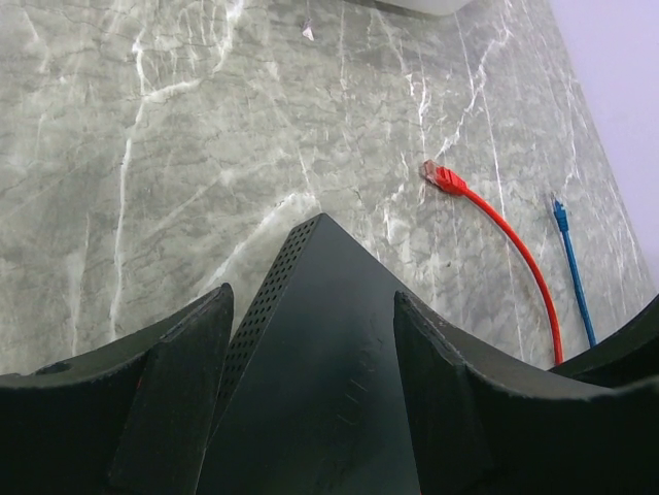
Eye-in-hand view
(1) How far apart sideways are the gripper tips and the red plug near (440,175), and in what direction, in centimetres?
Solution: 8.6 cm right or so.
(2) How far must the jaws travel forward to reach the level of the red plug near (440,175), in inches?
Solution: Still 5.9 in.
